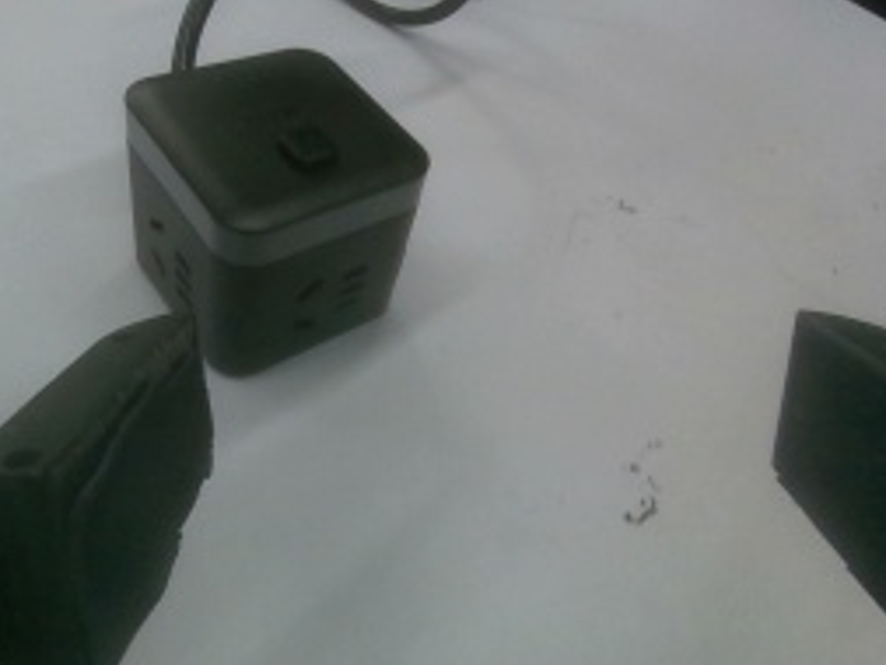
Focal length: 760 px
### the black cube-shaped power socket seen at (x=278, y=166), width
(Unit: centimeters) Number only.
7.9

